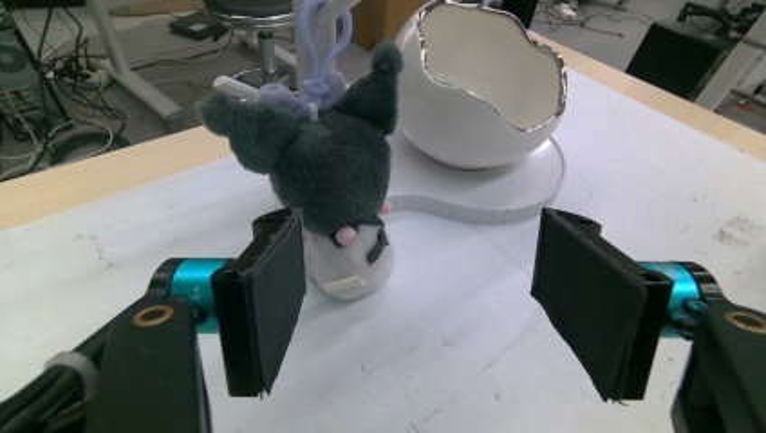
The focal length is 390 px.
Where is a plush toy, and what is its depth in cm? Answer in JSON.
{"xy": [320, 150], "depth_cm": 17.6}
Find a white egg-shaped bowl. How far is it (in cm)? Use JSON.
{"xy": [483, 76], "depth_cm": 33.2}
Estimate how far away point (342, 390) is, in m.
0.195
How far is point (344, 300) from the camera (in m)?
0.231
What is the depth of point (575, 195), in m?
0.322
